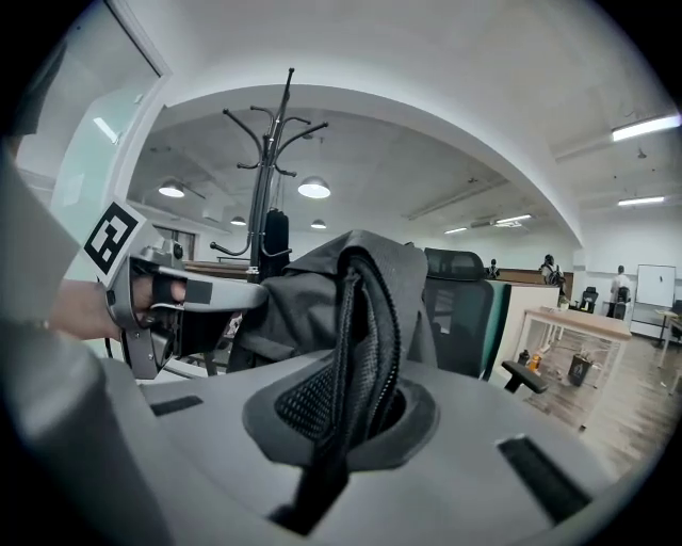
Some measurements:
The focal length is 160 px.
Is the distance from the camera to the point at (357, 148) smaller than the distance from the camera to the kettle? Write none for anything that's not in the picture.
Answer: none
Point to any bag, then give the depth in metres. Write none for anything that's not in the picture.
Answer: (310, 294), 0.14 m
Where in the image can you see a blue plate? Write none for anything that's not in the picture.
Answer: none
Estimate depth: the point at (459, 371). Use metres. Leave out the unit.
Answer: 0.64
